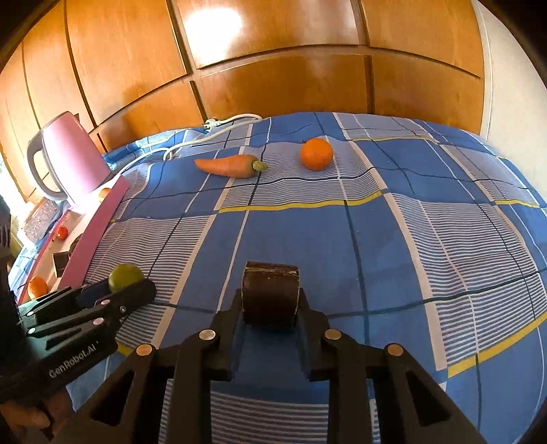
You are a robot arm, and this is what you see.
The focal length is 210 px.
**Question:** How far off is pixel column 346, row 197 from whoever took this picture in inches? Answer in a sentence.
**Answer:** Relative to the camera, pixel column 346, row 197 sits at a depth of 7.5 inches.

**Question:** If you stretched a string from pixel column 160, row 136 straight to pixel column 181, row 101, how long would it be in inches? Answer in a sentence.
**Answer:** Taking depth into account, pixel column 160, row 136 and pixel column 181, row 101 are 4.4 inches apart.

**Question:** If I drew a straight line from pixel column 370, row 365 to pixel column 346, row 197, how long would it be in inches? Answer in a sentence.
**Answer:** Pixel column 346, row 197 lies at a distance from pixel column 370, row 365 of about 6.3 inches.

